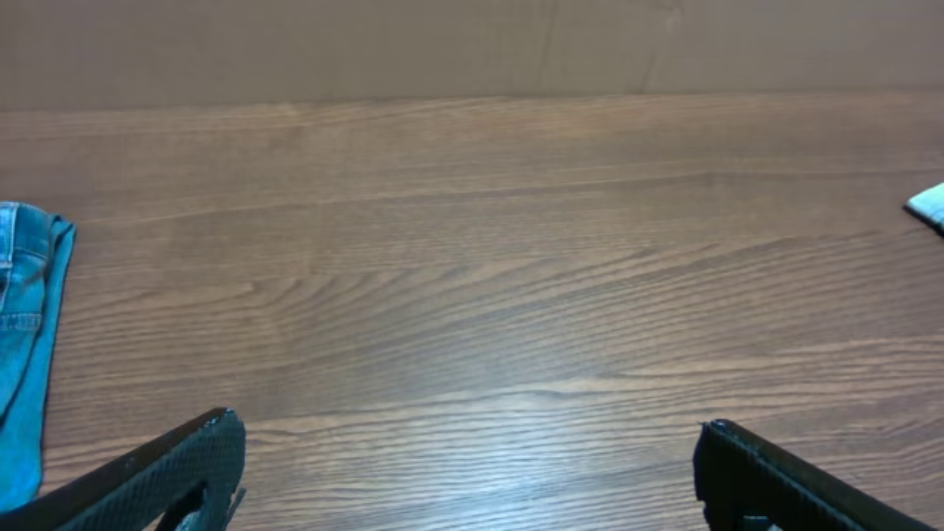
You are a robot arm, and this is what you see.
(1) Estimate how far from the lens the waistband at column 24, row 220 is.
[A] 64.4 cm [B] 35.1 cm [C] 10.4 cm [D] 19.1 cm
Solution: [B] 35.1 cm
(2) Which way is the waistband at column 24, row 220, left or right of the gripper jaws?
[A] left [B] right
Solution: [A] left
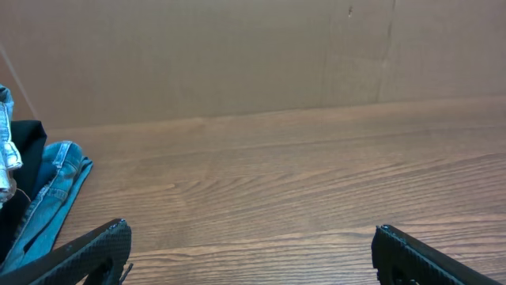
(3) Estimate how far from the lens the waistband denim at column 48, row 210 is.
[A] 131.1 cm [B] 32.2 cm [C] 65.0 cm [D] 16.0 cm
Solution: [B] 32.2 cm
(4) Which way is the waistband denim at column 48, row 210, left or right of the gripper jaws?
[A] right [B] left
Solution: [B] left
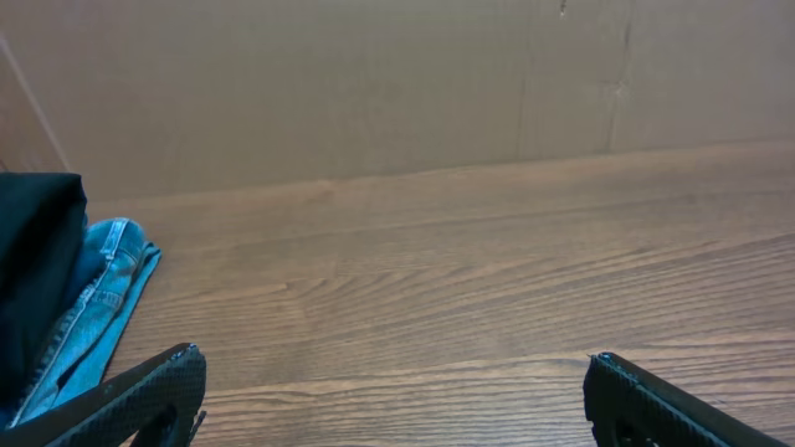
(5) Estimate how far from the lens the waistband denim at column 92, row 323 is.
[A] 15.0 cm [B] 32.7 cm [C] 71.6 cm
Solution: [B] 32.7 cm
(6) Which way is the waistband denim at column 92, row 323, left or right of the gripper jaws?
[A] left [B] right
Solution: [A] left
